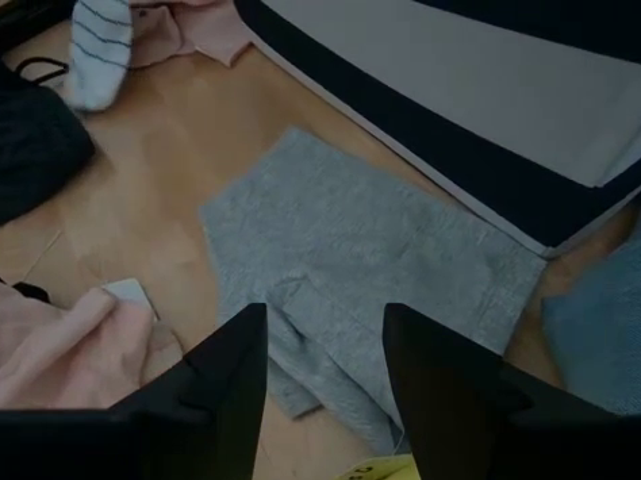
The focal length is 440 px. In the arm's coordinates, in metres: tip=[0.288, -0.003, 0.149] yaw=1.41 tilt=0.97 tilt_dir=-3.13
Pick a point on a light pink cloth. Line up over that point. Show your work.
Light pink cloth: pixel (11, 353)
Spot straight below the gripper: (370, 424)
Error right in the picture ≈ -0.200 m
Error up in the picture ≈ 0.041 m
Picture right, in the arm's axes = (cos(yaw), sin(yaw)) = (cos(1.41), sin(1.41)) = (0.160, 0.987)
Picture up, in the arm's axes = (-sin(yaw), cos(yaw)) = (-0.987, 0.160)
Move = error right · picture right + error up · picture up = -0.200 · (0.160, 0.987) + 0.041 · (-0.987, 0.160) = (-0.072, -0.191) m
Target = tip + move = (0.288, -0.003) + (-0.072, -0.191) = (0.216, -0.194) m
Distance to move = √((-0.072)² + (-0.191)²) = 0.204 m
Already lined up (within 0.02 m)? 0.204 ≥ 0.02, so no
